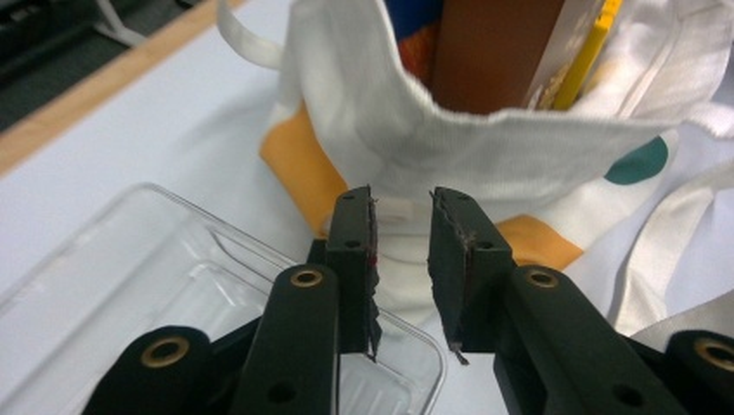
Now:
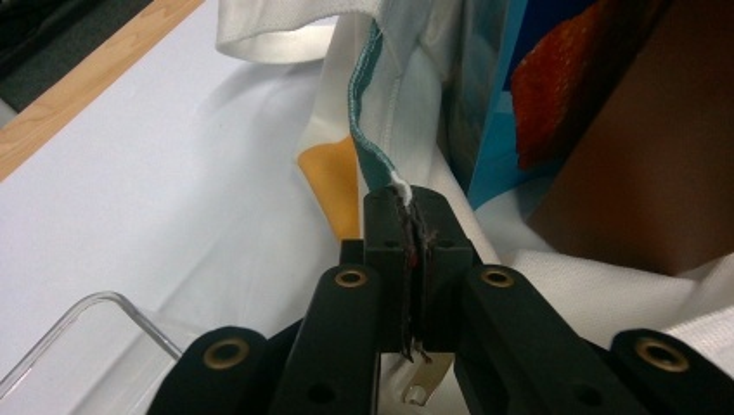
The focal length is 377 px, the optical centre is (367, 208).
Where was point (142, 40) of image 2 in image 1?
[126, 74]
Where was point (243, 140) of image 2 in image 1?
[215, 138]
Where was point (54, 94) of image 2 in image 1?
[46, 113]
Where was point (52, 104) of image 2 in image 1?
[45, 120]
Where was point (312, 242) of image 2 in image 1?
[270, 201]
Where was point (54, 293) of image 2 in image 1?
[59, 248]
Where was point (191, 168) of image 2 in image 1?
[174, 158]
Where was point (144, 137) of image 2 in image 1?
[134, 138]
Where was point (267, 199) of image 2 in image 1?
[235, 176]
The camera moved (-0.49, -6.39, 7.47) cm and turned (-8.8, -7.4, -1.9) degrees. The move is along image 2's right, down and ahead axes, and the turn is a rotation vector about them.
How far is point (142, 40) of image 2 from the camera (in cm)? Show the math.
In image 1: (126, 74)
Lens distortion: small
With the camera's turn undone = (126, 74) rotated by (8.8, 7.4, 1.9) degrees = (182, 10)
Parallax in x = 182 - 142 = 40 px
Pixels from centre = 182 - 367 = -185 px
Depth = (focal length * move right - pixels from centre * move ahead) / parallax = (377 * (-0.49) - (-185) * 7.47) / 40 = (-184.73 - (-1381.95)) / 40 = 1197.22 / 40 = 29.9 cm
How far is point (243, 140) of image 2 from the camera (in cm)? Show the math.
In image 1: (215, 138)
Lens distortion: small
With the camera's turn undone = (215, 138) rotated by (8.8, 7.4, 1.9) degrees = (267, 76)
Parallax in y = 76 - 140 = -64 px
Pixels from centre = 76 - 208 = -132 px
Depth = (focal length * move down - pixels from centre * move ahead) / parallax = (377 * (-6.39) - (-132) * 7.47) / (-64) = (-2409.03 - (-986.04)) / (-64) = -1422.99 / (-64) = 22.2 cm
